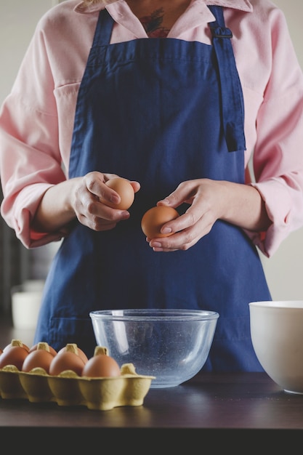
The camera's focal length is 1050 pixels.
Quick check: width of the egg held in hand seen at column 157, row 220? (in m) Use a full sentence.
Edge to edge, the egg held in hand seen at column 157, row 220 spans 0.05 m.

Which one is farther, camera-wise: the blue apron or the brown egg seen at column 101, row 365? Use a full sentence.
For the blue apron versus the brown egg seen at column 101, row 365, the deeper object is the blue apron.

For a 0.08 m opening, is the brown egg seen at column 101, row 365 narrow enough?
yes

